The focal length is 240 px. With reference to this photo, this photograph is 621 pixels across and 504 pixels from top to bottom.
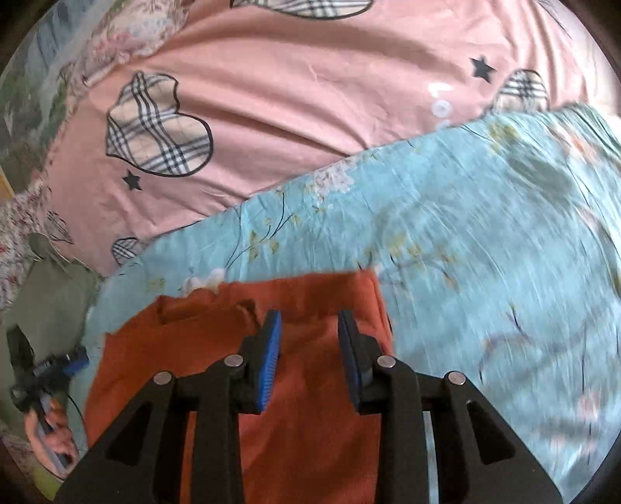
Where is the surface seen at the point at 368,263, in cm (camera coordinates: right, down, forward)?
(5.2, 0.2, 20.4)

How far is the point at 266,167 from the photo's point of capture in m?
0.307

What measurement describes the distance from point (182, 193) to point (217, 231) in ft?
0.287

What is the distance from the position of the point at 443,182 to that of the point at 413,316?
0.153m

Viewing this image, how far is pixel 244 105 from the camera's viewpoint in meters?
0.242

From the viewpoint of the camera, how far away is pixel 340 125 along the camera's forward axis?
10.41 inches

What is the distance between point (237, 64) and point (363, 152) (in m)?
0.198

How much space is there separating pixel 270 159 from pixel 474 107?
300 mm

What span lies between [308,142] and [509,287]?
27.2 cm

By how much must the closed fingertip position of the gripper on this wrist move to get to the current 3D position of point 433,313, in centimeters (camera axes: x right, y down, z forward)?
(9.0, 0.2, 2.7)

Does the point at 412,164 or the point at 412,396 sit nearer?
the point at 412,396

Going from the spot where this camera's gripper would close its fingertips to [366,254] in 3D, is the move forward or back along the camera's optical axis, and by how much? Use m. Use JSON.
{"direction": "forward", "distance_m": 0.082}

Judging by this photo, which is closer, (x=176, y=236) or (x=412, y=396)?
(x=412, y=396)

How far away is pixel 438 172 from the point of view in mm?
228

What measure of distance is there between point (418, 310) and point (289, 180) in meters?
0.241

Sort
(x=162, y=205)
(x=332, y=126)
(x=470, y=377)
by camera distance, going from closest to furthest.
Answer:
1. (x=470, y=377)
2. (x=332, y=126)
3. (x=162, y=205)

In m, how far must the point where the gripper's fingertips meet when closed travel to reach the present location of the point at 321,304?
0.061

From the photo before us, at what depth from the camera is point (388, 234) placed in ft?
0.703

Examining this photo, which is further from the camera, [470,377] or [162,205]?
[162,205]

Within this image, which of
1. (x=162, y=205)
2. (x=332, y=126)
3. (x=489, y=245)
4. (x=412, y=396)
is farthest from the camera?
(x=162, y=205)

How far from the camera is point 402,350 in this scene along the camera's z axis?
0.510 feet

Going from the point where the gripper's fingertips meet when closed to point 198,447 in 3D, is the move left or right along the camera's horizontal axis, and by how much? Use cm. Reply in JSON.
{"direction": "left", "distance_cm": 2.9}

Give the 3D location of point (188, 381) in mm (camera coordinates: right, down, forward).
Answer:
(-43, 44, 71)

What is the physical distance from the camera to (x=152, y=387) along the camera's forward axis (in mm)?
61

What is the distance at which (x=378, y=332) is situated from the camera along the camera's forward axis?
0.152m

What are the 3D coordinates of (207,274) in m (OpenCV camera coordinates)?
(-0.139, 0.019, 0.311)

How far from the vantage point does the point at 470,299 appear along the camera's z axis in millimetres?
146
